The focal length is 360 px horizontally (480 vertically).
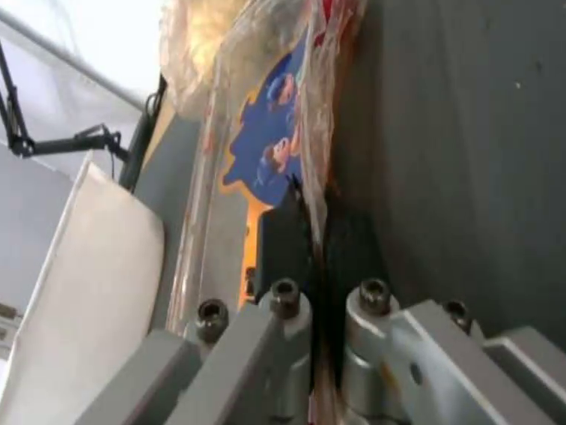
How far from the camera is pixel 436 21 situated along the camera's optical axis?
0.13 metres

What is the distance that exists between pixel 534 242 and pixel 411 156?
4.7 centimetres

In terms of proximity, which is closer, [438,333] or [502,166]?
[438,333]

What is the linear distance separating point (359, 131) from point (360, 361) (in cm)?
8.1

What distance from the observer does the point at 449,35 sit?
0.419 feet

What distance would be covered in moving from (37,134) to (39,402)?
3.321 feet

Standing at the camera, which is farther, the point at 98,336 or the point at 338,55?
the point at 98,336

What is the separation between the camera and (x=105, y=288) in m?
0.30

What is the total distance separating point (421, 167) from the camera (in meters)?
0.12

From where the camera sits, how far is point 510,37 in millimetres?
107

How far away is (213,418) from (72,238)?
10.75 inches

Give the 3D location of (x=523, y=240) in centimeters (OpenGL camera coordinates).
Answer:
(5.8, -0.5, -8.9)

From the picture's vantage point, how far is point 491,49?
0.366 feet

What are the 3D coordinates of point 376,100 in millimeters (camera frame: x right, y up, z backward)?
(38, 35, -150)

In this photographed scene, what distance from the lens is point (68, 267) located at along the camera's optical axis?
27.6 centimetres

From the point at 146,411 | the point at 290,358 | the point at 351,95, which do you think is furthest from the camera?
the point at 351,95

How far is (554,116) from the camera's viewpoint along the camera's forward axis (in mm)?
91

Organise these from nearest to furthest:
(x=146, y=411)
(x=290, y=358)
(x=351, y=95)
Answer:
(x=146, y=411)
(x=290, y=358)
(x=351, y=95)

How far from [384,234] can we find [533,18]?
0.06 m

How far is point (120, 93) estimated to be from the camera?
3.237ft

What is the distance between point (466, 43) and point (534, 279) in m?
0.06

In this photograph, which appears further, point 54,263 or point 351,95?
point 54,263

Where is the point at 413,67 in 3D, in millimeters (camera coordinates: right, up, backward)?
(49, 41, -138)
